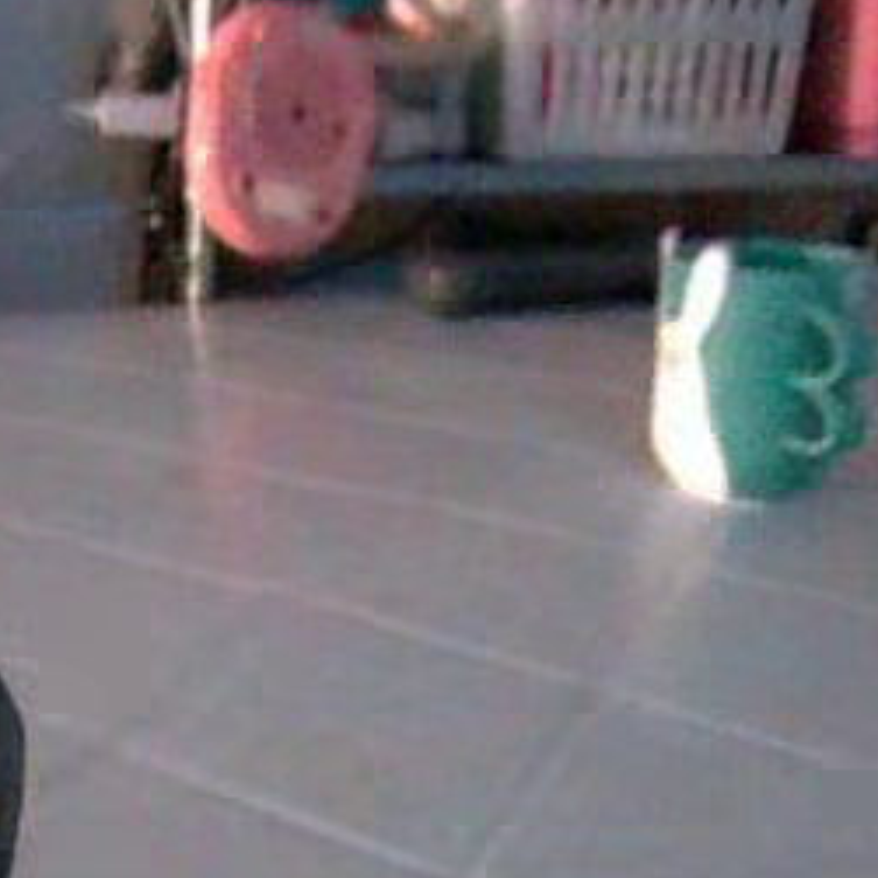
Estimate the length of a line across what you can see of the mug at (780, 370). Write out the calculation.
Real span ≈ 7.7 cm
Opposite edges: (658, 363), (868, 376)
Apparent span = √((868 - 658)² + (376 - 363)²) = 210 px
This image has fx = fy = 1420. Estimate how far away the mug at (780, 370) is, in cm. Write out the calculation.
Distance = focal length × real span / apparent span = 1420 × 7.7 / 210 = 52.1 cm
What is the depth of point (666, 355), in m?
0.548
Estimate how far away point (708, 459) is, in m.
0.547
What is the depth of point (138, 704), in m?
0.395
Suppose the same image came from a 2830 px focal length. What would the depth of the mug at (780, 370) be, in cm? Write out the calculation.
Distance = focal length × real span / apparent span = 2830 × 7.7 / 210 = 103.8 cm
